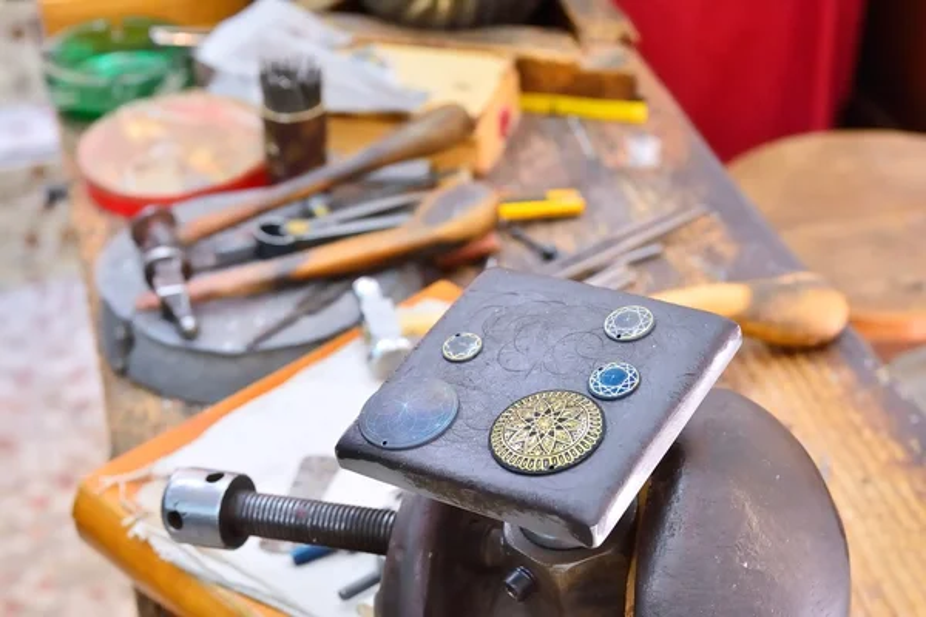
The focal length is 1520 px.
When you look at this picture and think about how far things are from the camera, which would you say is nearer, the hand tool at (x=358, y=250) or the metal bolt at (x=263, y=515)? The metal bolt.
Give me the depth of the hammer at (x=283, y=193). 92.2 centimetres.
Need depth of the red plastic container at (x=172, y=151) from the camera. 99.3 centimetres.
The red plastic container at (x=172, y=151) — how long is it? 12.1 centimetres.
